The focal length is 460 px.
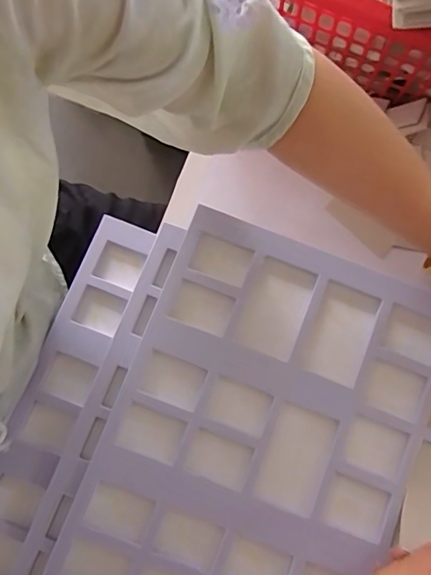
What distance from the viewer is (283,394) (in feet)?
1.37

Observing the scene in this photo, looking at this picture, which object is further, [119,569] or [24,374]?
[24,374]

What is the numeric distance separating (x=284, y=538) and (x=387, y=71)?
470 millimetres

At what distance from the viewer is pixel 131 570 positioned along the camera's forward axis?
0.39 m

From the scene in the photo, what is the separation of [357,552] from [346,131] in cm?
34.8

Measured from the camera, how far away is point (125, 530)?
400mm

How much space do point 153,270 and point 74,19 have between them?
248 millimetres

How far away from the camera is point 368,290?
43.3cm

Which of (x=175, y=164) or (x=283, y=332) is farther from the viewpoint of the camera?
(x=175, y=164)

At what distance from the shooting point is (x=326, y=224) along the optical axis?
522 mm

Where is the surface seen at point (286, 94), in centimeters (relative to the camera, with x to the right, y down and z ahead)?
(4.8, -12.6, 30.7)

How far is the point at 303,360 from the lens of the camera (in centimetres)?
42.4

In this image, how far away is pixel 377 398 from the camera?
1.349 feet

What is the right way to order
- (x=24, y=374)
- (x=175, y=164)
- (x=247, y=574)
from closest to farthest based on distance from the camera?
(x=247, y=574) < (x=24, y=374) < (x=175, y=164)

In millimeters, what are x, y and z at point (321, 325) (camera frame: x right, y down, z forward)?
(104, 38, 434)

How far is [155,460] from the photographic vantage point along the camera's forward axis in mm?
408

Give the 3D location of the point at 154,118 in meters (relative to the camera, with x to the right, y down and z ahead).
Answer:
(-0.049, -0.140, 0.399)

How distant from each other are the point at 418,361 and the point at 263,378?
0.15 m

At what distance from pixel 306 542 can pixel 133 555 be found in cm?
15.1

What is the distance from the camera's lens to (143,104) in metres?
0.30

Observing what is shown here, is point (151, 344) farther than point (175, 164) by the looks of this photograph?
No

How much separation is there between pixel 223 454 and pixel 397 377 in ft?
0.58

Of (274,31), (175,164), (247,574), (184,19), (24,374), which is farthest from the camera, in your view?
(175,164)
